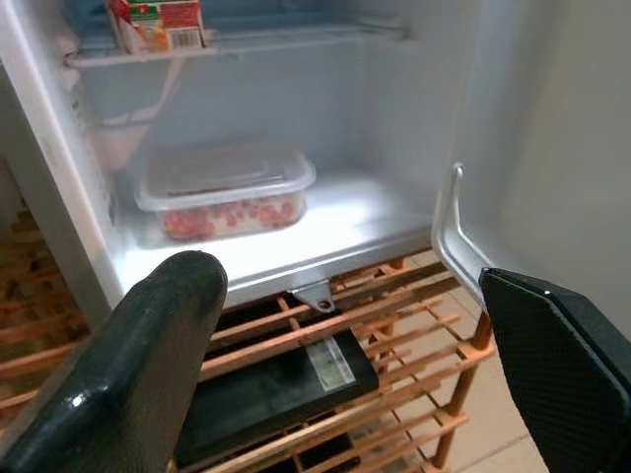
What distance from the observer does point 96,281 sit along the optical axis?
1.065ft

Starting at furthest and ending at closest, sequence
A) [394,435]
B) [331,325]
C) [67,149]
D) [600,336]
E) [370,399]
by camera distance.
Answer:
1. [394,435]
2. [370,399]
3. [331,325]
4. [67,149]
5. [600,336]

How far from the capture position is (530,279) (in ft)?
0.288

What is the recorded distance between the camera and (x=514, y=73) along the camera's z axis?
1.100ft

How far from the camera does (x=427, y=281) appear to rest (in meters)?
0.447

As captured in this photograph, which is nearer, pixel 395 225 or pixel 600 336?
pixel 600 336

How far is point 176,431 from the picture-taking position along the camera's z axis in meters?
0.076

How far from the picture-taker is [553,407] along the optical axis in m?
0.073

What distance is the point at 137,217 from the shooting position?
0.434 m

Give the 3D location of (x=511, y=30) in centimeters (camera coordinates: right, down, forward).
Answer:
(15.1, -16.1, 31.2)

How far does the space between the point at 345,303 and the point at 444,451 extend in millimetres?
524

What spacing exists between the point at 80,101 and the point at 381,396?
0.480 metres

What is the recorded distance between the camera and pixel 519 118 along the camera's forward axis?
36.3 cm

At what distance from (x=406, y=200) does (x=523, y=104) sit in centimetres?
18.3

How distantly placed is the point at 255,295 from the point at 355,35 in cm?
29.8

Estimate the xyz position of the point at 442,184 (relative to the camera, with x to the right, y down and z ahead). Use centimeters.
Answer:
(11.4, -4.7, 36.9)

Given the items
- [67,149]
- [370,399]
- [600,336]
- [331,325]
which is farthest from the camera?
[370,399]

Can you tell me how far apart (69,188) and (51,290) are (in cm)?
20.9

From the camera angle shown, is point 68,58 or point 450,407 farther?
point 450,407

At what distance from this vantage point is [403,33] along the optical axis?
447 millimetres

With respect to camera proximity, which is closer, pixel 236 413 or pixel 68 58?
pixel 68 58

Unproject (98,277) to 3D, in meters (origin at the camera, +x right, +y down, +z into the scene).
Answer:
(-0.179, 0.034, 0.324)

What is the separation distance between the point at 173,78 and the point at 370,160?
278mm
